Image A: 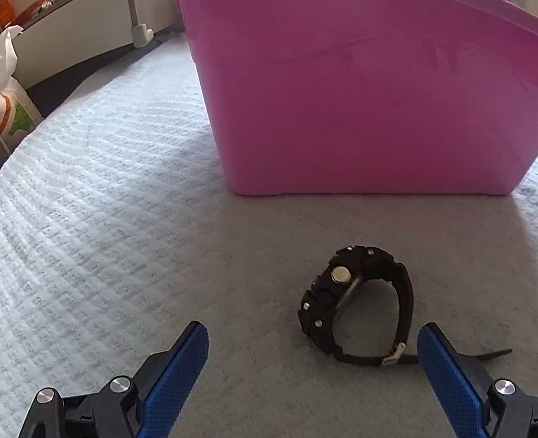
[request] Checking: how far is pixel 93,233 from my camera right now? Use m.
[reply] 0.241
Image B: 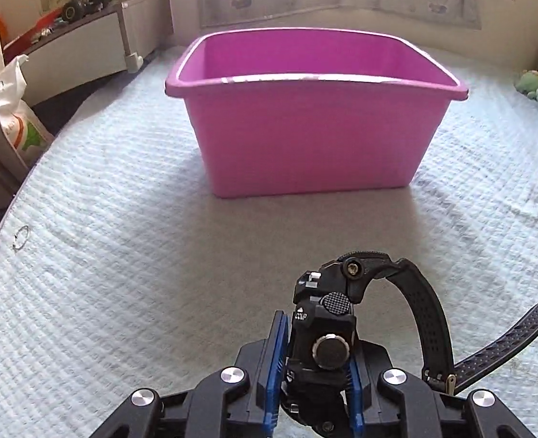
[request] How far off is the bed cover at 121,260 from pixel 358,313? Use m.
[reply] 0.306
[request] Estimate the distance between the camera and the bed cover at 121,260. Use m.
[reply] 0.361
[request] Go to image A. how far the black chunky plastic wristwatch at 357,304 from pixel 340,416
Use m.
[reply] 0.072
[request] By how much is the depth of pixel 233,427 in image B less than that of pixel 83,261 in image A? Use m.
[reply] 0.157
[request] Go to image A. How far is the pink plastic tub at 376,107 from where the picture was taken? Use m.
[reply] 0.175
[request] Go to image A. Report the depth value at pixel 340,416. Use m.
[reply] 0.130
